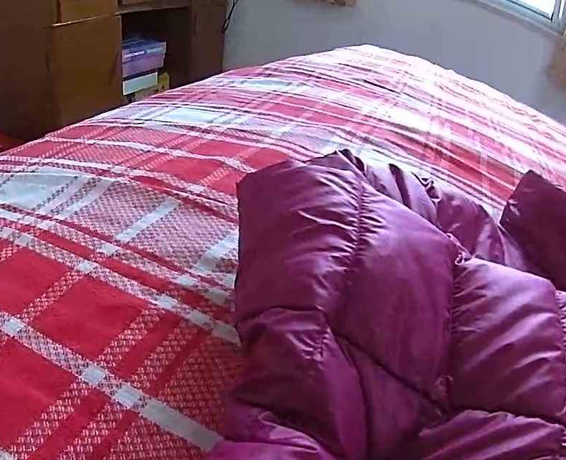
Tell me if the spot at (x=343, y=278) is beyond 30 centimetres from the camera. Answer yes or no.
no

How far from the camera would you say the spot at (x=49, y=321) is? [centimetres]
The camera is 15.7 centimetres from the spot at (x=49, y=321).

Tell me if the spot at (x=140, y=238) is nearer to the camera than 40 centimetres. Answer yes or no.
yes

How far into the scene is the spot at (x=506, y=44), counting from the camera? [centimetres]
Looks like 184.2 centimetres.

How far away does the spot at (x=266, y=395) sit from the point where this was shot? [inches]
That's 4.5 inches.

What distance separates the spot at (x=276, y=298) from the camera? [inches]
Looks like 5.3 inches.

